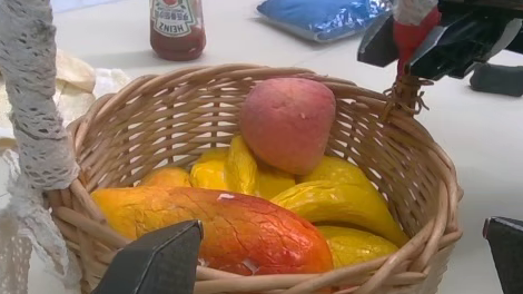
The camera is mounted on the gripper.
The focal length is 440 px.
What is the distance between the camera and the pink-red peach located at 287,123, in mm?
258

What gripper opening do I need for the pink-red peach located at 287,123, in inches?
2.3

